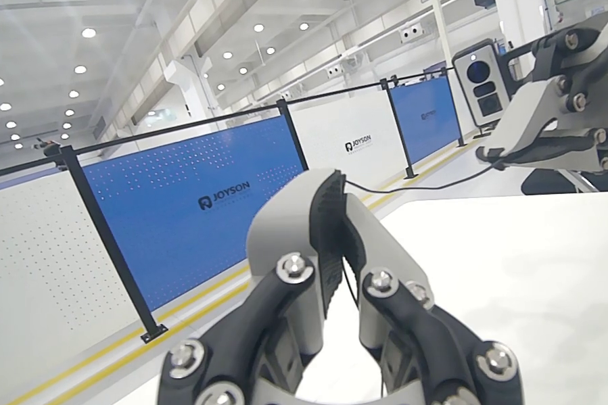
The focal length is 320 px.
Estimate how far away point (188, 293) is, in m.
2.089
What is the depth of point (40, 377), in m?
1.582
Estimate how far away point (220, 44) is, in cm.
614.0
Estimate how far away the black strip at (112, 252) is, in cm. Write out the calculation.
Real span: about 114.4 cm
Opposite edges: (60, 151), (156, 337)
Span in pixels = sqrt((156 - 60)^2 + (337 - 151)^2) = 209 px
Depth = focal length * real span / span in pixels = 320 * 114.4 / 209 = 175.2 cm
